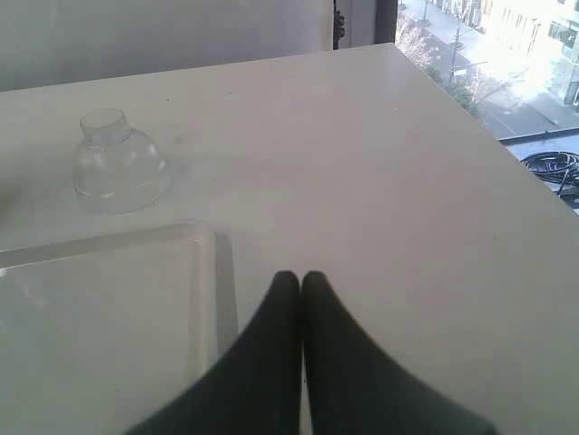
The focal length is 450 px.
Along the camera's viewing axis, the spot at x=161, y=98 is 67.1 centimetres out.
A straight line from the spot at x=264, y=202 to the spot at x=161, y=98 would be 32.9 centimetres long.
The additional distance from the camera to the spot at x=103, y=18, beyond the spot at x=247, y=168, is 24.1 centimetres.
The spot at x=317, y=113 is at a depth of 59.7 centimetres.
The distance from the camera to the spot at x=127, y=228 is 42.7 centimetres.
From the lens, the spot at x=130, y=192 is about 44.6 centimetres away.
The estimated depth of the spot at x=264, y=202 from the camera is 44.2 centimetres.
